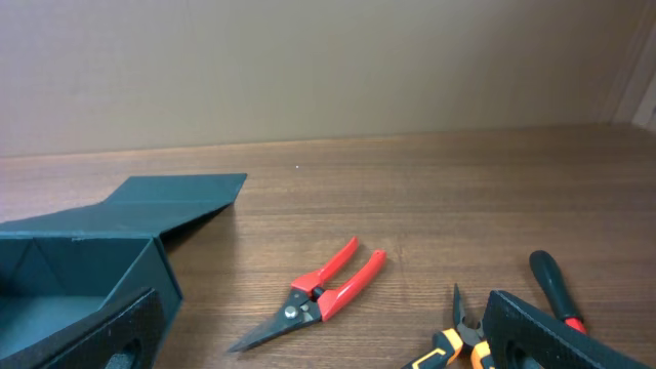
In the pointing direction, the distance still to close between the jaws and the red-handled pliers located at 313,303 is 15.2 cm.
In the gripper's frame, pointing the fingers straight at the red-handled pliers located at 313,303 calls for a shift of 1.1 cm left and 14.8 cm down.
